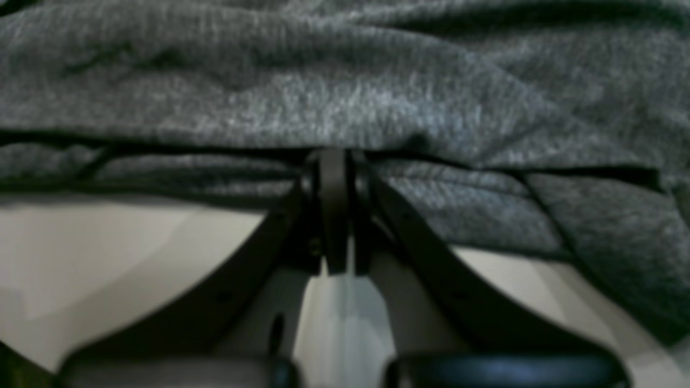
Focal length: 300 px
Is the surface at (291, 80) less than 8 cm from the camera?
No
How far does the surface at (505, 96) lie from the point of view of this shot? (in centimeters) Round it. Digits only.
12
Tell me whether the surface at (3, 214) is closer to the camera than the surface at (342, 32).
No
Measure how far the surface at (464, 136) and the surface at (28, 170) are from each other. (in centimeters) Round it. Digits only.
17
